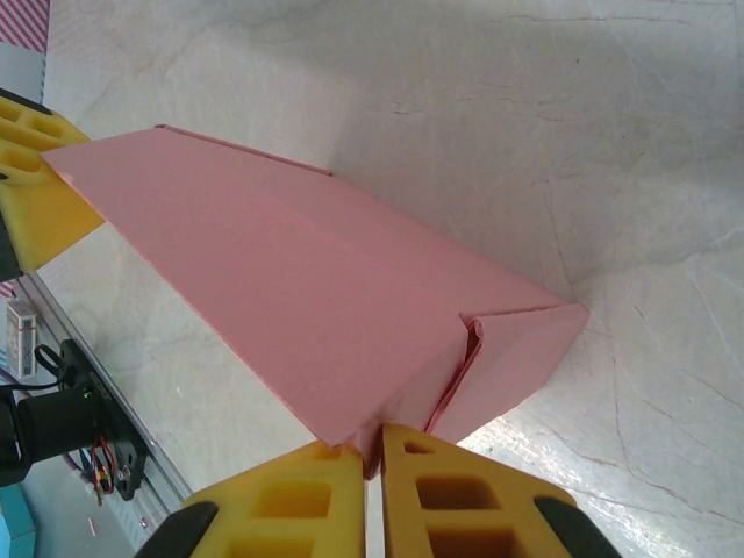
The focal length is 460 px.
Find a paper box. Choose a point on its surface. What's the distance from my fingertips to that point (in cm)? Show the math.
Where the fingertips would meet: at (373, 452), depth ≈ 9.3 cm
Paper box: at (370, 320), depth ≈ 10.1 cm
Ahead = object depth − fingertip depth = 10.1 − 9.3 = 0.8 cm
Right of the fingertips ≈ -0.1 cm
Down from the fingertips ≈ -2.6 cm
Distance = √(ahead² + right² + down²) = √(0.8² + (-0.1)² + (-2.6)²) = 2.7 cm
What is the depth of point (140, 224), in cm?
12.1
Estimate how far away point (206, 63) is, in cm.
32.3
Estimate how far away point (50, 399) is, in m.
0.443
